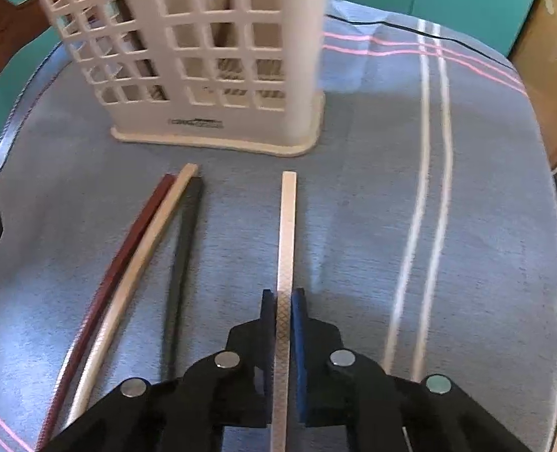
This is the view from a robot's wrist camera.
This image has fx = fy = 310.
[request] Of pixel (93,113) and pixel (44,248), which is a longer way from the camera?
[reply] pixel (93,113)
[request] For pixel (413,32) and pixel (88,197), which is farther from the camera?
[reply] pixel (413,32)
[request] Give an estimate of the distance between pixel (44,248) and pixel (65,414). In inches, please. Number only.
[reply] 3.7
